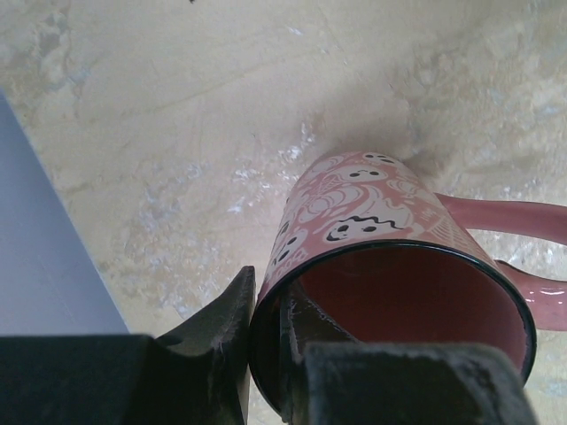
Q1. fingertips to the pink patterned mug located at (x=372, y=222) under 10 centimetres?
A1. yes

